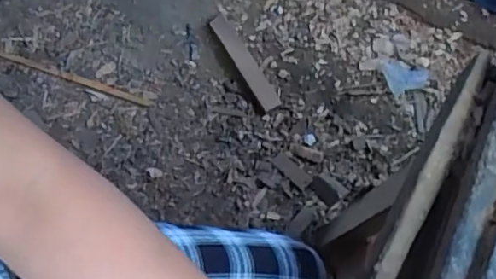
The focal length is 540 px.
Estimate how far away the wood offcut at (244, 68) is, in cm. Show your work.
Edge pixels: (214, 16), (274, 109)
True size: about 26.9 cm
Apparent size = sqrt((274 - 214)^2 + (109 - 16)^2) = 111 px
Depth = focal length * true size / apparent size = 540 * 26.9 / 111 = 130.9 cm
